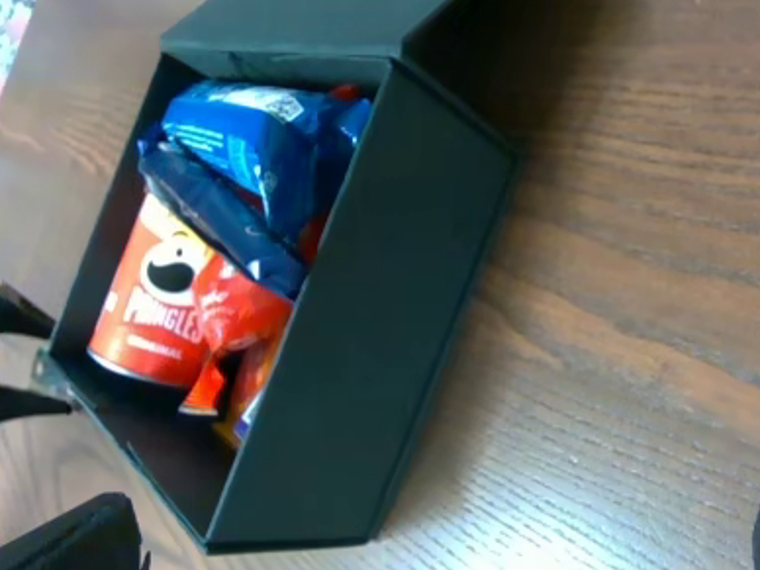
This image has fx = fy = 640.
Q: If the blue packet located at x=196, y=194 were moved slightly leftward in the frame, would it get farther from the lid in the image?
A: yes
Q: Would the claim 'the blue packet located at x=196, y=194 sits to the left of the lid from the camera's view' be a mistake?
A: no
